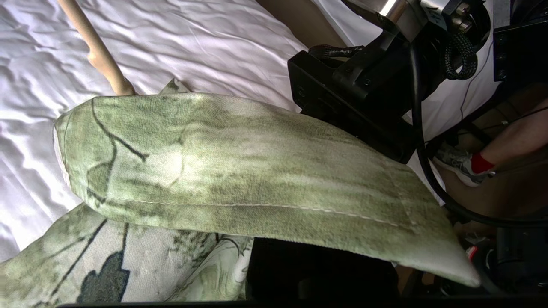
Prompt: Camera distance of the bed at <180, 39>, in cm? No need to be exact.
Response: Approx. 53 centimeters.

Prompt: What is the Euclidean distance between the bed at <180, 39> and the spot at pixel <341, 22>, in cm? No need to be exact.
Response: Approx. 74 centimeters.

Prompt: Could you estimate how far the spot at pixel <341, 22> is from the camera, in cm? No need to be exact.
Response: Approx. 104 centimeters.

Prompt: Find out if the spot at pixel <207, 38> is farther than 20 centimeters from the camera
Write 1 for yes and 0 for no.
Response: 1

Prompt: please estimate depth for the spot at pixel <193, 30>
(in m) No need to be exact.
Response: Approx. 0.55 meters.

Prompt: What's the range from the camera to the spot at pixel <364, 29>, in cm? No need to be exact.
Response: Approx. 98 centimeters.

